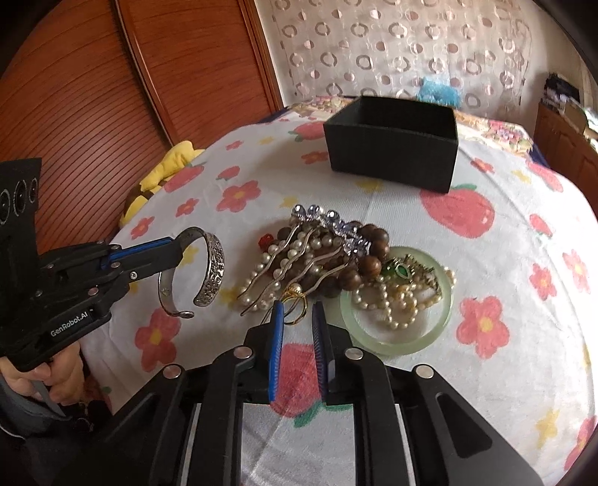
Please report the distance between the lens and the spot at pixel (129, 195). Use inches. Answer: 20.0 in
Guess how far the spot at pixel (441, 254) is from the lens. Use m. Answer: 0.145 m
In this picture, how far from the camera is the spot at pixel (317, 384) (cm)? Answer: 11.3 cm
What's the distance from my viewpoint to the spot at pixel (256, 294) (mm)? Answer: 161 mm
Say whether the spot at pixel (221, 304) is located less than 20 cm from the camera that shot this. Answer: Yes
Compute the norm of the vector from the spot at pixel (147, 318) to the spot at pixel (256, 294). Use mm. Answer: 108 mm
